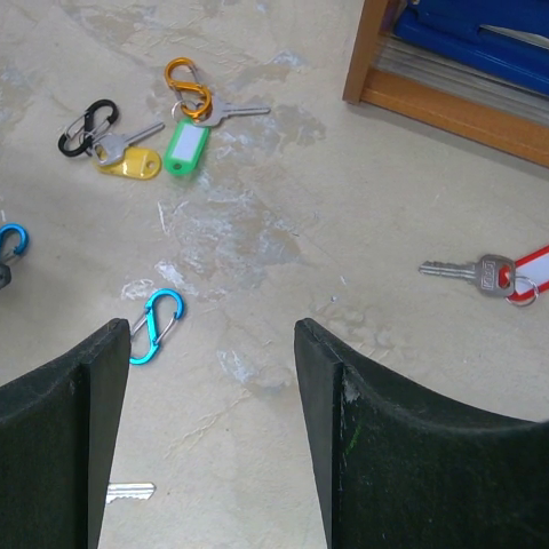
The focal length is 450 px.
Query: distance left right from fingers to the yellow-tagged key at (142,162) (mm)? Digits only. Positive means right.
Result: -48
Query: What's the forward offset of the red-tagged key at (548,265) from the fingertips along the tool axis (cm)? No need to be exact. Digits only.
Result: 9
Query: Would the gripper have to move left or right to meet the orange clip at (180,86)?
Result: left
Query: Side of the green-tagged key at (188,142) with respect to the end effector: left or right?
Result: left
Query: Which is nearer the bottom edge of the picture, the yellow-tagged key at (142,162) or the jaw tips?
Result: the jaw tips
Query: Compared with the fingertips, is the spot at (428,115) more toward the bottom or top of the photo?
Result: top
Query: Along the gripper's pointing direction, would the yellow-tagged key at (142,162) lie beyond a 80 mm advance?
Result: yes
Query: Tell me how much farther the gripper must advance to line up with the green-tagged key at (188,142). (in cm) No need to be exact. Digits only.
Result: 18
